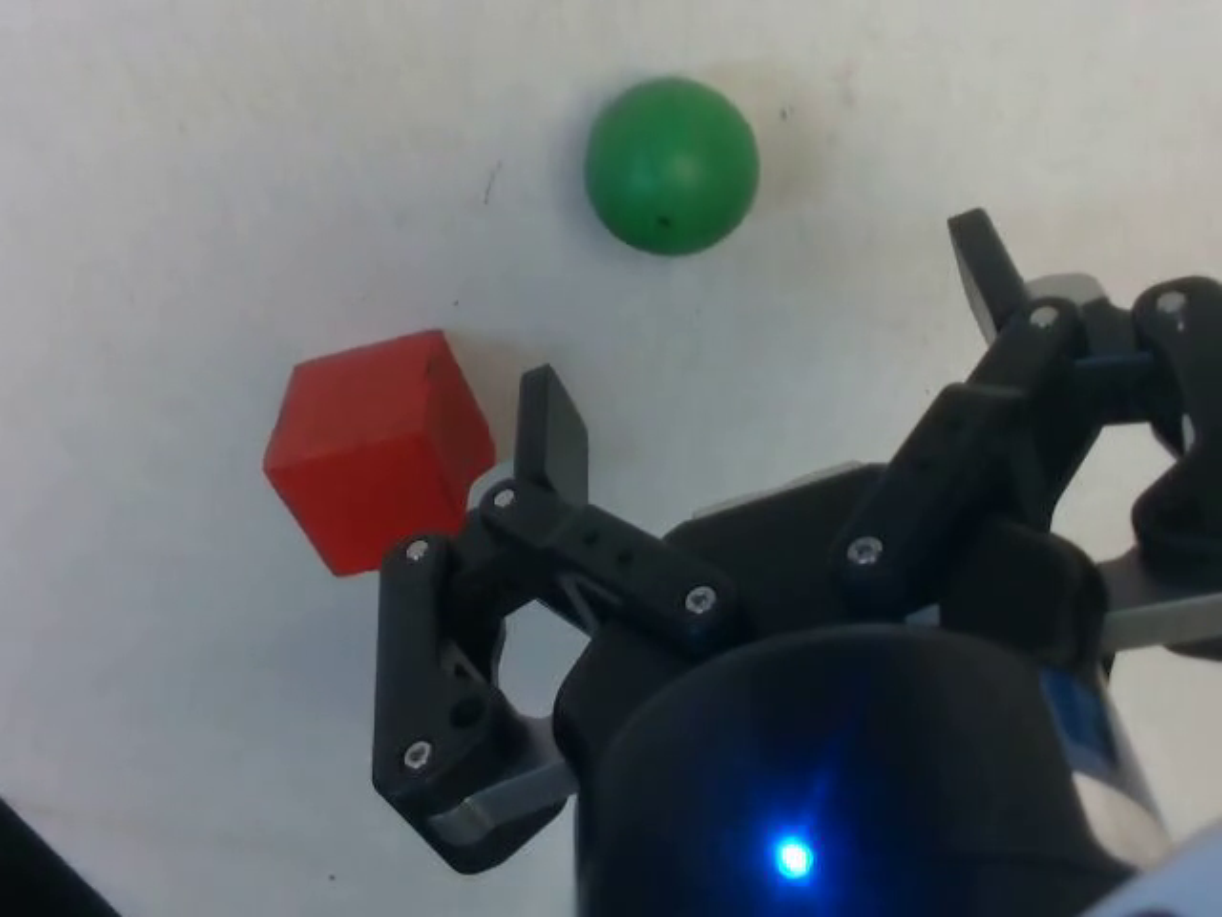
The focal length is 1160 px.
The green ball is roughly 0.043 metres across.
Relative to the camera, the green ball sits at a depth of 0.279 metres.
